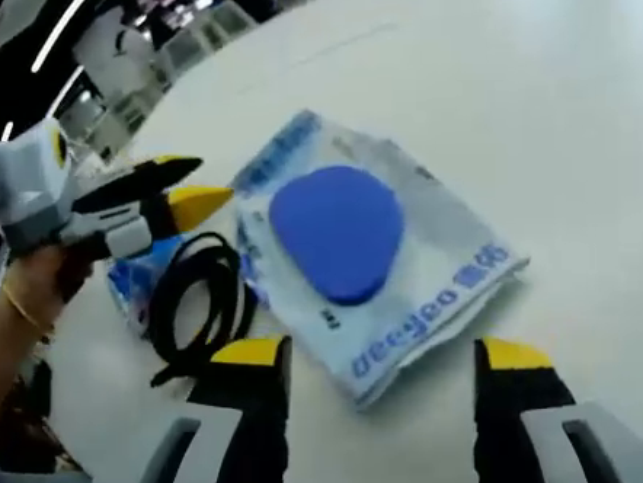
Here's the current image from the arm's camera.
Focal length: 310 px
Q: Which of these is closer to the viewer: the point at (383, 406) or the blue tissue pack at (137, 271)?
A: The point at (383, 406)
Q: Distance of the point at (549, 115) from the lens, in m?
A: 0.164 meters
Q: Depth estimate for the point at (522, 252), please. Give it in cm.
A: 13.4 centimeters
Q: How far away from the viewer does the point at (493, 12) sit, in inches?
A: 11.0 inches
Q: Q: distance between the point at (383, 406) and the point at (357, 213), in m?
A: 0.109 meters
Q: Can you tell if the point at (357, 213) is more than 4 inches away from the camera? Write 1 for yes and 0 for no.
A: 1
